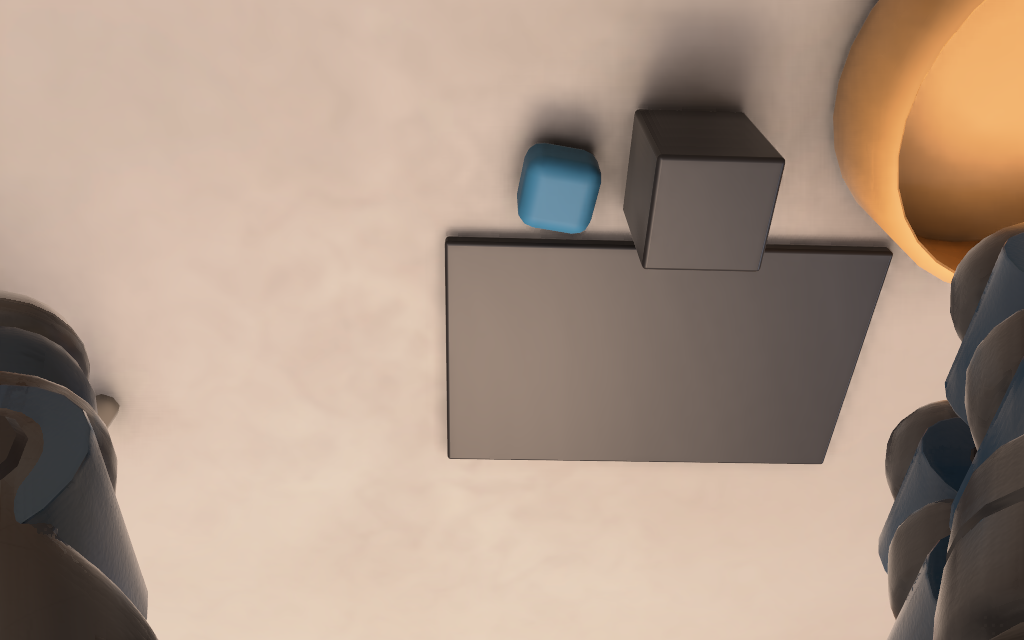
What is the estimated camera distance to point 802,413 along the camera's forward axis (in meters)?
0.429

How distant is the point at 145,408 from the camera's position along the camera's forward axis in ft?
1.410

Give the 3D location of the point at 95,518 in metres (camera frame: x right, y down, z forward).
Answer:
(-0.041, 0.020, 0.077)

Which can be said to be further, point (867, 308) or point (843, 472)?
point (843, 472)

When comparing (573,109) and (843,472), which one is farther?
(843,472)

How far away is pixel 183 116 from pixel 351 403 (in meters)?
0.172

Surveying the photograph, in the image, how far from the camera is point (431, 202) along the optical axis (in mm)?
366

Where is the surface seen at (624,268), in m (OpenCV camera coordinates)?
(0.055, -0.025, 0.378)

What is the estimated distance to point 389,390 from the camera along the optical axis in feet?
1.397

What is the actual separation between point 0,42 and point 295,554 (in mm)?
327

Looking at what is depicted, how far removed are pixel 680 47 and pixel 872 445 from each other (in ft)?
0.877

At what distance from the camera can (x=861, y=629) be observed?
0.547 meters

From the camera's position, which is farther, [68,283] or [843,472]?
[843,472]

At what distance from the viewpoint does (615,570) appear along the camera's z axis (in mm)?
509

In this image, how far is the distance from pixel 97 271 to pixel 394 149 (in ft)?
0.540

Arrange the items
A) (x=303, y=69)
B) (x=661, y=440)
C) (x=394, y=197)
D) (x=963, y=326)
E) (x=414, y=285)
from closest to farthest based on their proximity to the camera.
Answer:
(x=963, y=326) < (x=303, y=69) < (x=394, y=197) < (x=414, y=285) < (x=661, y=440)

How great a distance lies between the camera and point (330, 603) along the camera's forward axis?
52.2cm

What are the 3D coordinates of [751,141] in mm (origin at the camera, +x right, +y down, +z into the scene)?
(97, -72, 310)

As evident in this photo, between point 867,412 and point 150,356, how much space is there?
1.308 ft

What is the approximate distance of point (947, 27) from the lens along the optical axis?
276 mm

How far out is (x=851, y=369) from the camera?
0.414 m

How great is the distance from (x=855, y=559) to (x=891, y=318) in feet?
0.623

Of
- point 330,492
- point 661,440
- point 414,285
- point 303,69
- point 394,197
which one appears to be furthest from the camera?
point 330,492
